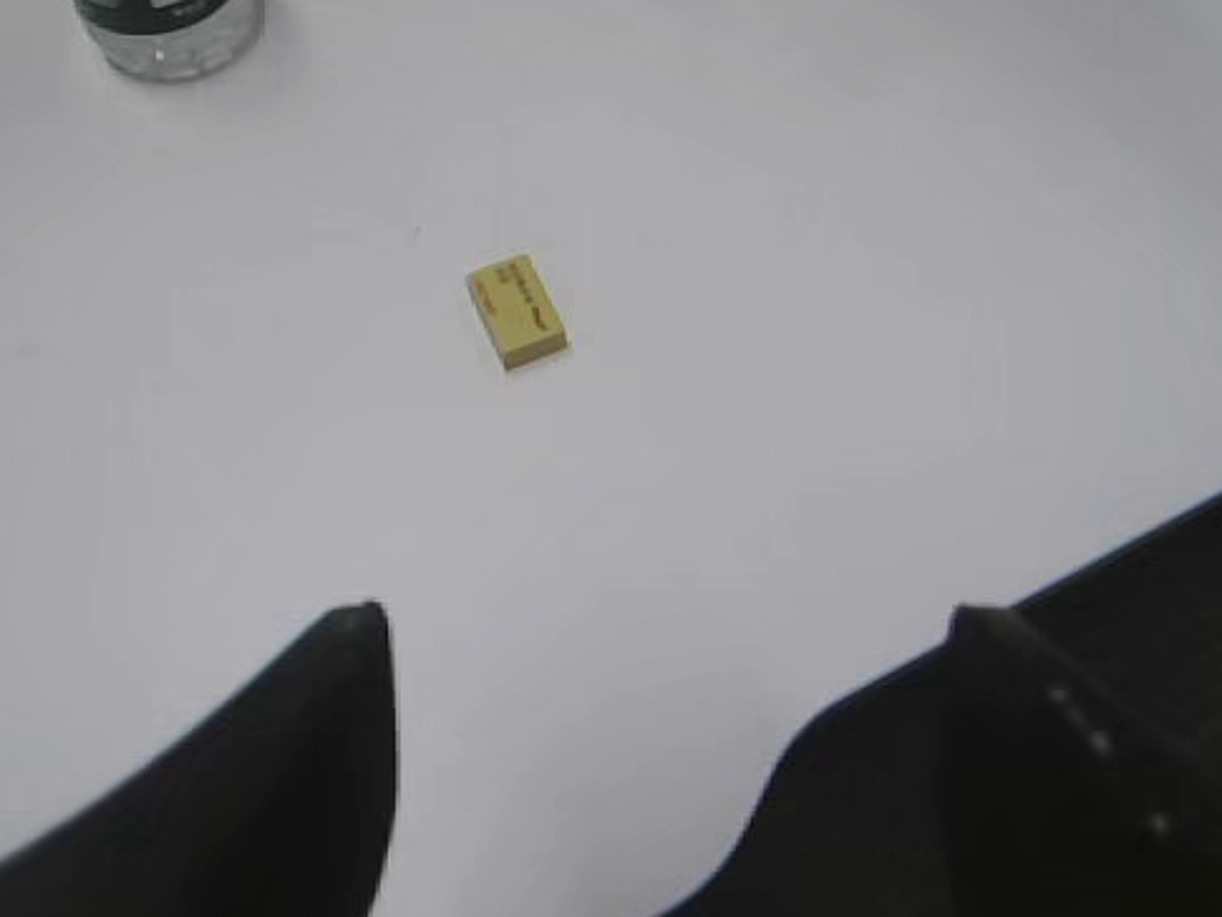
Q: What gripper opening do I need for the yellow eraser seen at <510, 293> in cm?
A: 2.0 centimetres
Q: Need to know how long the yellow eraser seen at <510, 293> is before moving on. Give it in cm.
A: 3.3 centimetres
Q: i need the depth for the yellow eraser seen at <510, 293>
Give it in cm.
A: 38.5 centimetres
